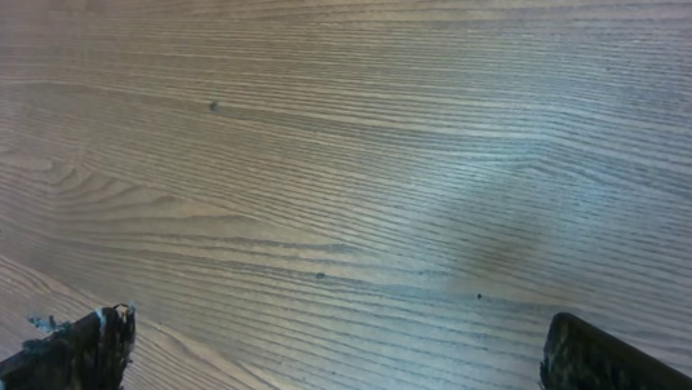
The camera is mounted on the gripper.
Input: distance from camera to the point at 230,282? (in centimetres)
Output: 36.5 cm.
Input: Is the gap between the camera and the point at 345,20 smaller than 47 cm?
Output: Yes.
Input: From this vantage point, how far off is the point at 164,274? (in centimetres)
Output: 39.4 cm.
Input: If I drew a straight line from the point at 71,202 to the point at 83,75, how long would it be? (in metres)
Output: 0.139 m.
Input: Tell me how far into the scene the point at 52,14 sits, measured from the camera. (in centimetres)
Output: 47.7 cm.
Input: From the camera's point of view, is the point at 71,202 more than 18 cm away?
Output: Yes.
